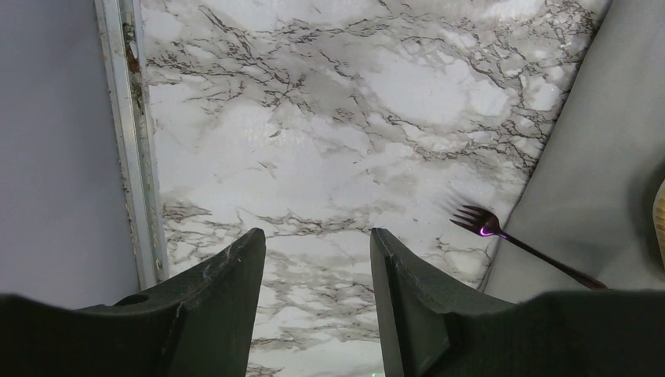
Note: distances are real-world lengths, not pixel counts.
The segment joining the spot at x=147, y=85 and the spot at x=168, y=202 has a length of 9.5 cm.
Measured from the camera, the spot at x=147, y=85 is 23.8 cm away.
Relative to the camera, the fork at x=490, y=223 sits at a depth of 30.9 cm.
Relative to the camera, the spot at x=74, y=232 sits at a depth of 24.3 cm.
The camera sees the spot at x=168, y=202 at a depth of 28.2 cm.
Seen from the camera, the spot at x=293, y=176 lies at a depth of 27.6 cm.
